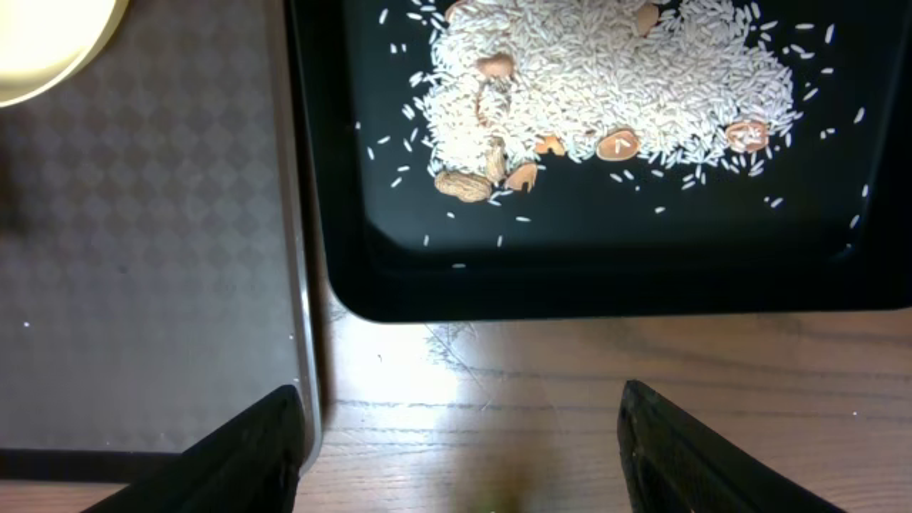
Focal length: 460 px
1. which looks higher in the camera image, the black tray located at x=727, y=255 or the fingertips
the black tray located at x=727, y=255
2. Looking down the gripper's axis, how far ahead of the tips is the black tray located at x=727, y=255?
143 mm
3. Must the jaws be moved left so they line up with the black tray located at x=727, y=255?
no
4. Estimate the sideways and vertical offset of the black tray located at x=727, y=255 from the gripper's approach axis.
140 mm to the right; 27 mm down
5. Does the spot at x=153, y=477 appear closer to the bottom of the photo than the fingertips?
yes
